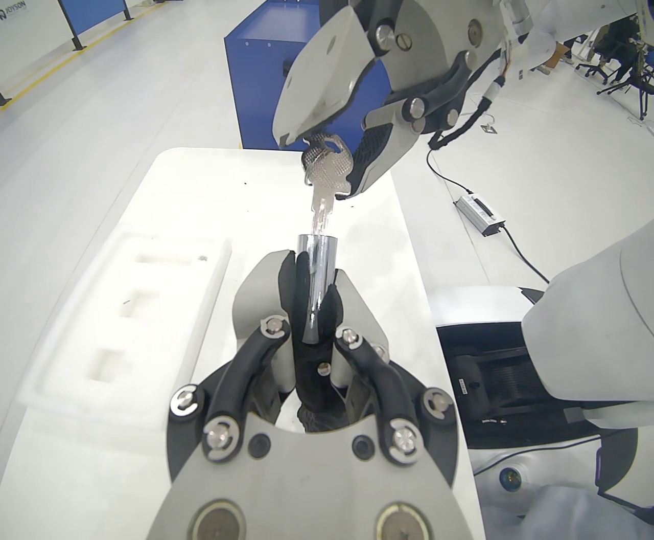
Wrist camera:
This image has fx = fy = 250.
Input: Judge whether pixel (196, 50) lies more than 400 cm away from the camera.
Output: nope
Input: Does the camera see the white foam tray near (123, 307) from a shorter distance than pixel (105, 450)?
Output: nope
